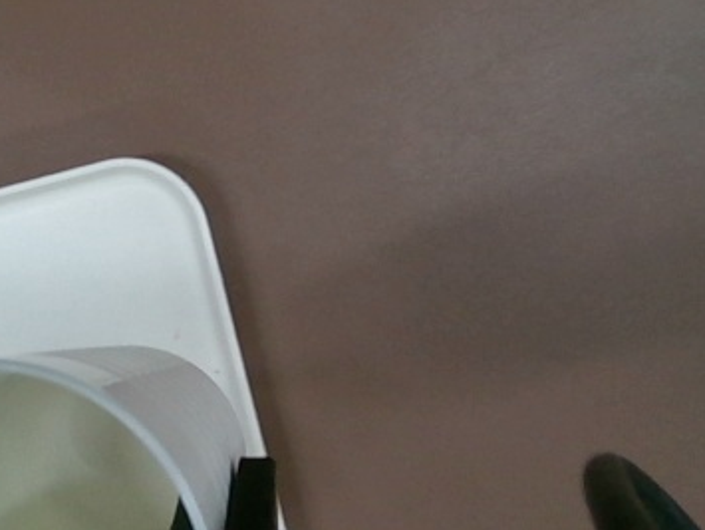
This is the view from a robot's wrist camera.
Tell me the distance between the camera and pixel [76, 497]. Roughly is fine.
0.21 metres
Estimate the real-world distance between pixel [38, 68] and pixel [491, 268]. Roughly is fine.
0.20 metres
Distance of pixel [570, 445] from the lens? Roughly is fine.
0.33 metres
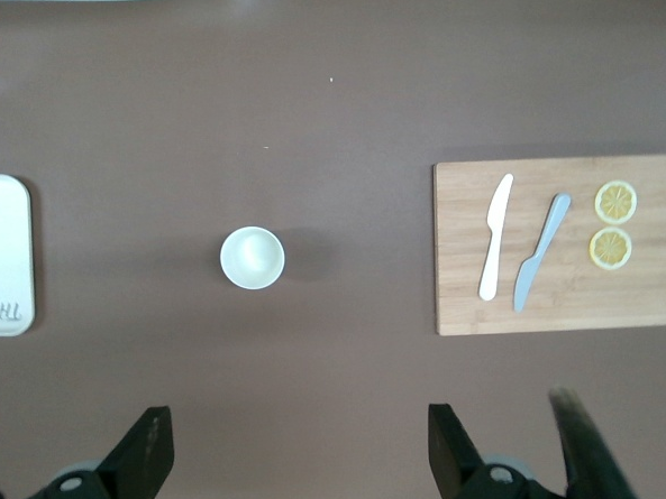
Tell me the distance between the camera and pixel [324, 469]. Roughly is fine.
0.63 metres
Estimate the real-world distance between pixel [273, 303] and pixel [324, 469]. Roughly is fine.
0.26 metres
Distance of pixel [572, 329] from the lens? Roughly is fine.
0.61 metres
